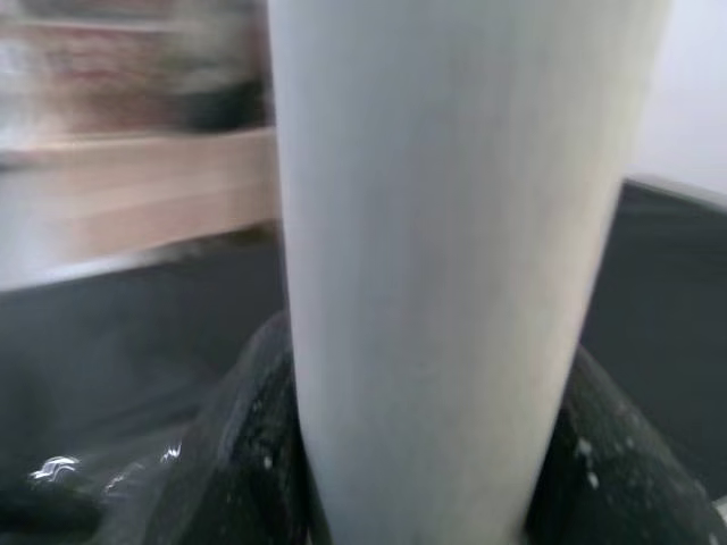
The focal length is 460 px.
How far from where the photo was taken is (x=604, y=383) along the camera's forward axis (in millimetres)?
64

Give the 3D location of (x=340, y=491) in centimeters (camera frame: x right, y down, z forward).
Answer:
(-0.3, 3.1, 6.2)

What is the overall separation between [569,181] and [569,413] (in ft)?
0.101

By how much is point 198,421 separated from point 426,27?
0.181ft

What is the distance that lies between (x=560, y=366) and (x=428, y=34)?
0.041 meters

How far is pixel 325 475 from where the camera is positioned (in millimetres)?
63

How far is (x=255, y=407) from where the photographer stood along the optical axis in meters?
0.062

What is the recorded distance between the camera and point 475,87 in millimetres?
46

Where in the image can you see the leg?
(453, 227)

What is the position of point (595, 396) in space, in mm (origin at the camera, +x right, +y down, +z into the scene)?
(31, 18, 62)

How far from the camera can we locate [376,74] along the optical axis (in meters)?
0.047

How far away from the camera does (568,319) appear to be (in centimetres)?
5.5

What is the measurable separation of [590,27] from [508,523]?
62mm

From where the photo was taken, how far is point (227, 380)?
0.066 m

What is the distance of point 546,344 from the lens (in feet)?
0.178
